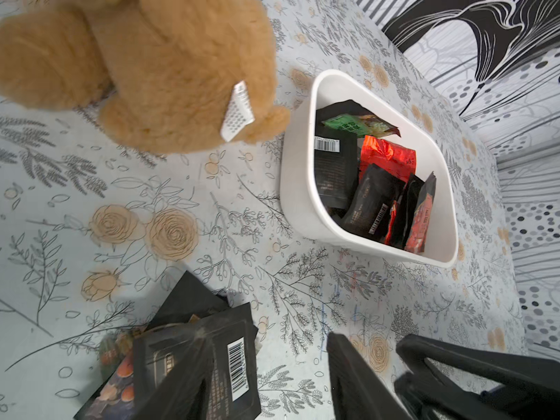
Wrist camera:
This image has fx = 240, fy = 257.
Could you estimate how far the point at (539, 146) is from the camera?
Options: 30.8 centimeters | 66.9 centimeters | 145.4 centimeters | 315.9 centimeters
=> 66.9 centimeters
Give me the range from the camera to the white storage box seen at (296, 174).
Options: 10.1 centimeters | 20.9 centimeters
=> 20.9 centimeters
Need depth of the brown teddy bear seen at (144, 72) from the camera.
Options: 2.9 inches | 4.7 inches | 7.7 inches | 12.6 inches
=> 4.7 inches
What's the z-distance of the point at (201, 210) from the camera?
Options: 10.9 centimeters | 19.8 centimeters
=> 19.8 centimeters
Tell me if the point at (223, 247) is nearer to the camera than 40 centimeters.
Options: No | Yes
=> Yes
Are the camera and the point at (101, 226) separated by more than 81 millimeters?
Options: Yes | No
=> Yes
